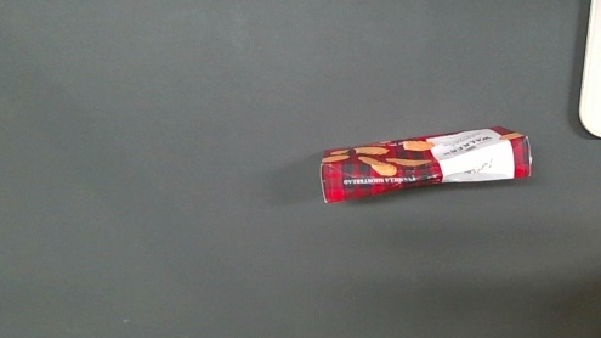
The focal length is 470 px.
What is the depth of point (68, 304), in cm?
62.7
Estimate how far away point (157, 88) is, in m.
0.557
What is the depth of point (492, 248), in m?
0.598
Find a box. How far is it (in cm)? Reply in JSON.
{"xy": [425, 162], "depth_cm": 48.5}
